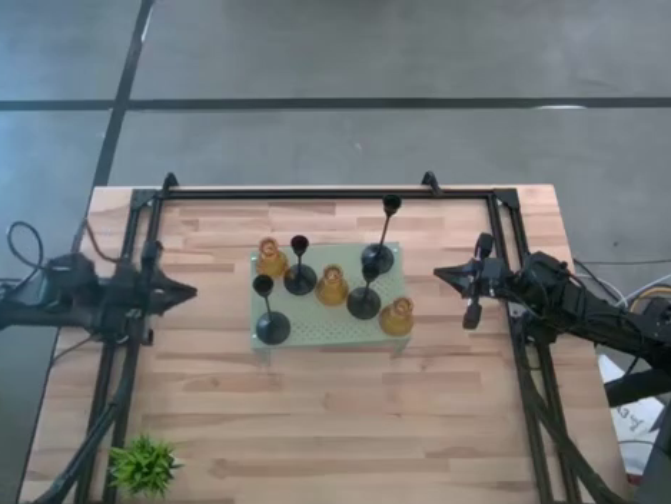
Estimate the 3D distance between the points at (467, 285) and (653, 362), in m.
0.39
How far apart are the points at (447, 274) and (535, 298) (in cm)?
16.7
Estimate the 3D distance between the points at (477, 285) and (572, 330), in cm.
21.8
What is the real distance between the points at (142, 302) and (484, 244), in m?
0.65
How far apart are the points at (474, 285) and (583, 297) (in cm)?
19.2
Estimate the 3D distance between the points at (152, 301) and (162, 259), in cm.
10.7
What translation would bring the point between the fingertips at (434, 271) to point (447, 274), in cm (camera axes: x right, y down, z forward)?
2.2, 0.5, -1.6
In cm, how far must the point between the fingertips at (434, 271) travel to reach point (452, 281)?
4.2
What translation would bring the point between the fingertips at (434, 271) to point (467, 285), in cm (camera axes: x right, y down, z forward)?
5.1, 2.6, -4.7
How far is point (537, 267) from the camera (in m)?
0.80
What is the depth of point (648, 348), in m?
0.86
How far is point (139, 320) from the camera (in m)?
0.76
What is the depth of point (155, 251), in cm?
80.9
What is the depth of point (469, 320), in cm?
85.4
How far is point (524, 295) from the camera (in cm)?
86.3
